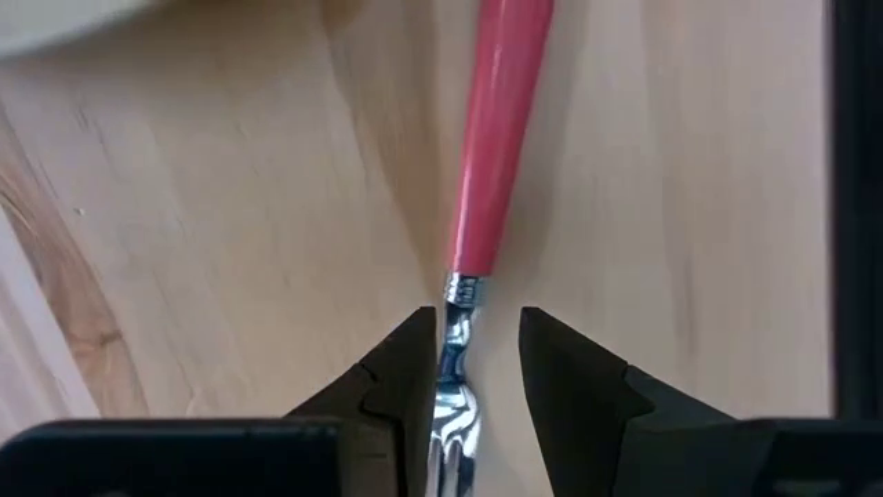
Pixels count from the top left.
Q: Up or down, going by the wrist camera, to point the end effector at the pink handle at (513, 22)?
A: Up.
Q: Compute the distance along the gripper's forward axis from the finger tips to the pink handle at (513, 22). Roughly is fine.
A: 0.02 metres.
